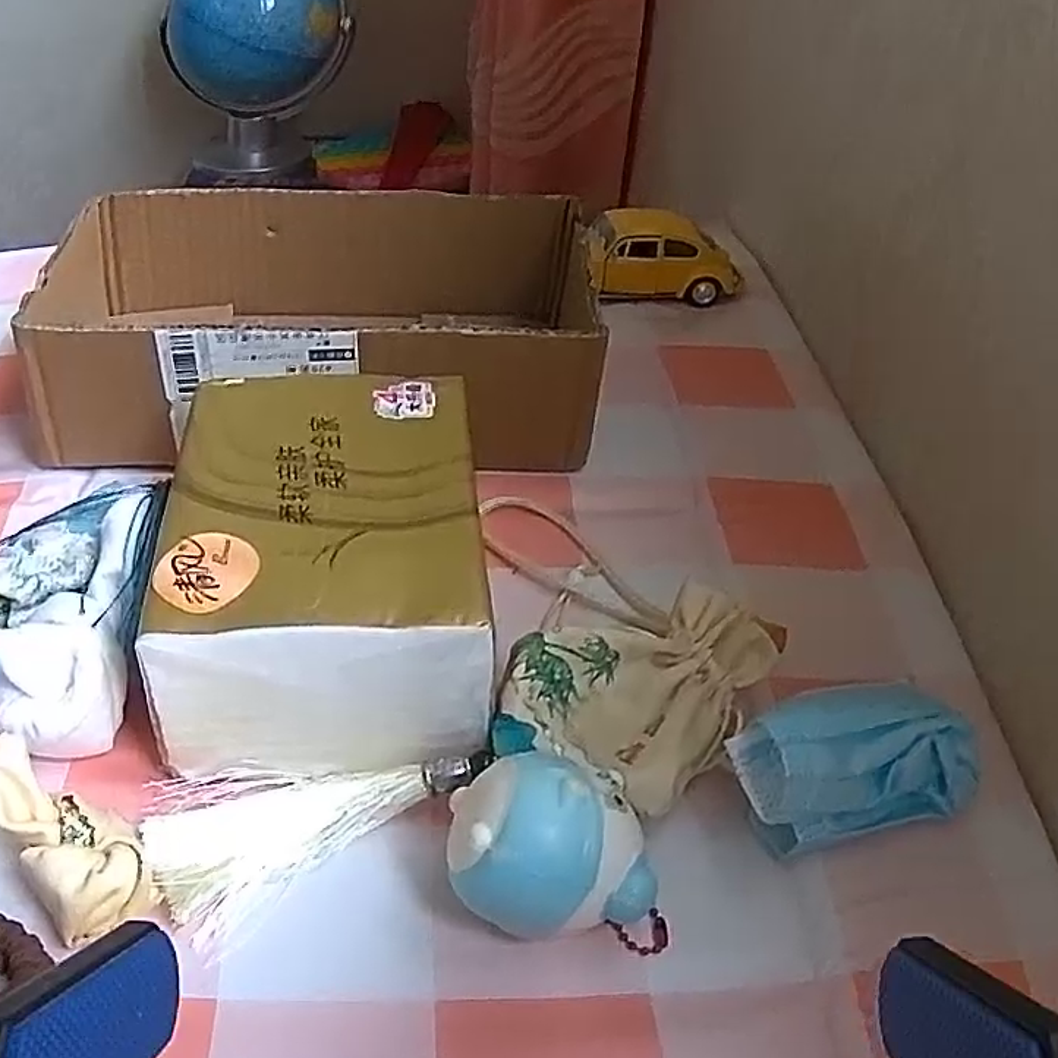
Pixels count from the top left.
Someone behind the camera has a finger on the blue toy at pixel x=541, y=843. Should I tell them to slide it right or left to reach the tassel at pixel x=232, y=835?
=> left
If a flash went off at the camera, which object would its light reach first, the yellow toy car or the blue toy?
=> the blue toy
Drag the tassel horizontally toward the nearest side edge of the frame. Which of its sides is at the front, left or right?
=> left
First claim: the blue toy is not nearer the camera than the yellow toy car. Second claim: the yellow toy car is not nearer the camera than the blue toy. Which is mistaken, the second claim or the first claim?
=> the first claim
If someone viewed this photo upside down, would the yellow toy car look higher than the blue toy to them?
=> no
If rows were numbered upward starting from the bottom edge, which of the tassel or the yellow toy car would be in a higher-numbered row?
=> the yellow toy car
